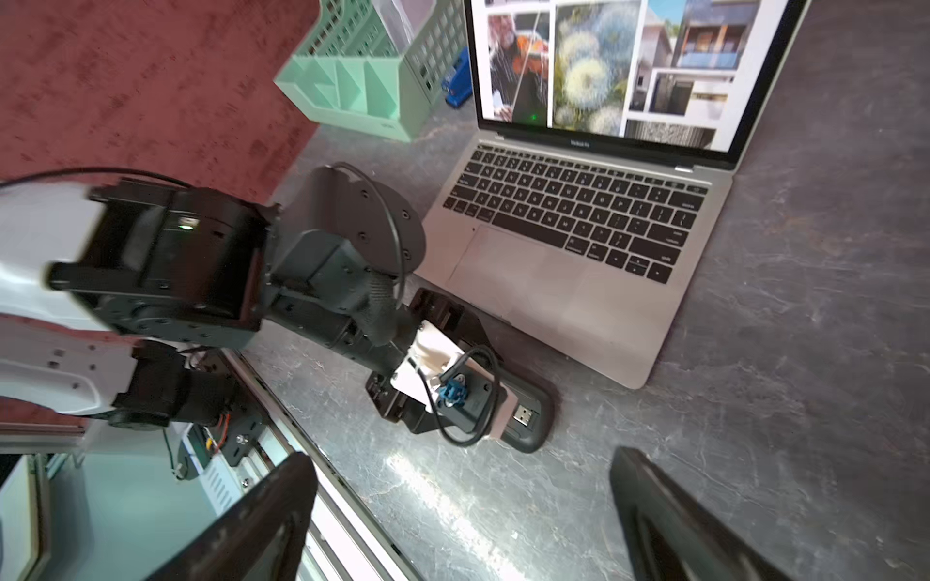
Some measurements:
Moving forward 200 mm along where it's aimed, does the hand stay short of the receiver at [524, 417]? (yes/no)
no
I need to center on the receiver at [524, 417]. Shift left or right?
right
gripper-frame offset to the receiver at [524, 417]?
right by 56 mm; down by 139 mm; forward by 146 mm
